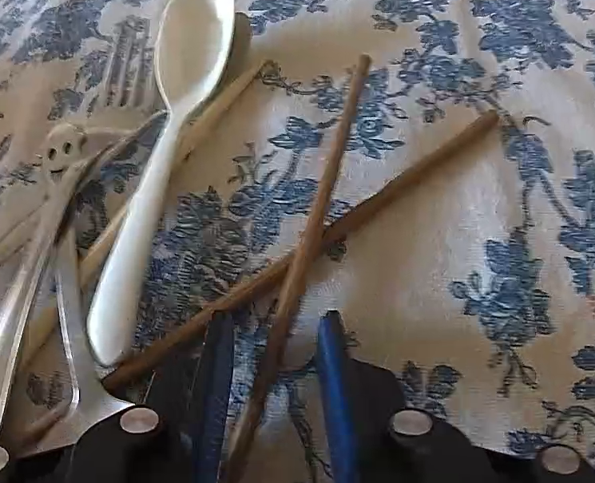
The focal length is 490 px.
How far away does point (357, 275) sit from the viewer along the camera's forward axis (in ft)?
0.465

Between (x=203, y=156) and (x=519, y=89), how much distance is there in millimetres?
126

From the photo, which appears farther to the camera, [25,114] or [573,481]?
[25,114]

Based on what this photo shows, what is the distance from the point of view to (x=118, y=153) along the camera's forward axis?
0.562 ft

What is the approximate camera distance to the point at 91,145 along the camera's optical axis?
0.174 metres

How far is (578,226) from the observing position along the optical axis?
0.144m

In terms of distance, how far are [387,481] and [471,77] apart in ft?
0.521

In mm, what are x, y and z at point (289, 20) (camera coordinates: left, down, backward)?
(3, -98, -204)

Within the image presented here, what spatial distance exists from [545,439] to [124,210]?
145 millimetres

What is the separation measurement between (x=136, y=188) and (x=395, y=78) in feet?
0.346

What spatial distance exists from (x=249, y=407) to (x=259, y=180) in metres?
0.074

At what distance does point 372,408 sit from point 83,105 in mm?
169

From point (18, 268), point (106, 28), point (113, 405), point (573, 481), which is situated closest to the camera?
point (573, 481)

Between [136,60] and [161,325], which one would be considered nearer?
[161,325]

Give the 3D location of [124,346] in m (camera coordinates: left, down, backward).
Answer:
(0.047, 0.029, -0.126)

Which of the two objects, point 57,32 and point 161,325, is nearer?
point 161,325

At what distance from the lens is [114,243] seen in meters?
0.151

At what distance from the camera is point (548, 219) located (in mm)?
146

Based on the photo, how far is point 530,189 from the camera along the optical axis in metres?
0.152

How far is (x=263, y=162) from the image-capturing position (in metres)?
0.164

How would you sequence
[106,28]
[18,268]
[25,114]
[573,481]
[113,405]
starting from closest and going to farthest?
[573,481]
[113,405]
[18,268]
[25,114]
[106,28]

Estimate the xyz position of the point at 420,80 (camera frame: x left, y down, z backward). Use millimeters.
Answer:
(-48, -62, -180)

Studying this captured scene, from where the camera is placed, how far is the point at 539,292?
13.4cm
